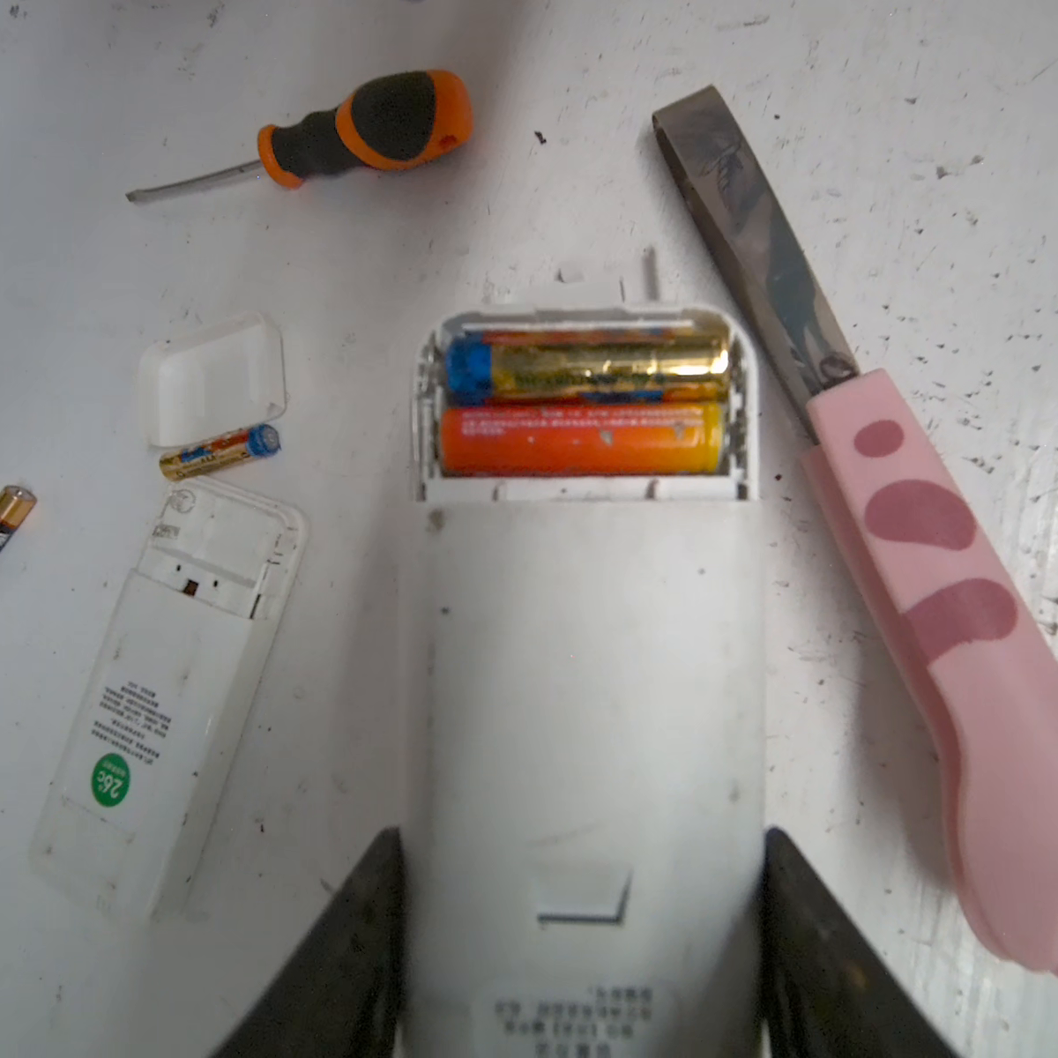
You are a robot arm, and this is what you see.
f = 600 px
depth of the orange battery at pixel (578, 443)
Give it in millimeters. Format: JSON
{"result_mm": 89}
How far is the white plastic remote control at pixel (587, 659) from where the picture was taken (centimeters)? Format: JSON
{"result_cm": 8.2}
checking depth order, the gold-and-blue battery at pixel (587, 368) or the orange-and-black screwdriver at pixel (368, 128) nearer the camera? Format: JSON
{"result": "gold-and-blue battery"}
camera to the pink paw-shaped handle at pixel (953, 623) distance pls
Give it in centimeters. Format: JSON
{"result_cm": 12.8}
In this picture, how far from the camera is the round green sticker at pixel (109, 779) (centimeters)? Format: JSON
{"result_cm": 18.5}
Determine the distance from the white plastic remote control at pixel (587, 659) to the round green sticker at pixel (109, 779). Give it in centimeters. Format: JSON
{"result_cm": 18.9}
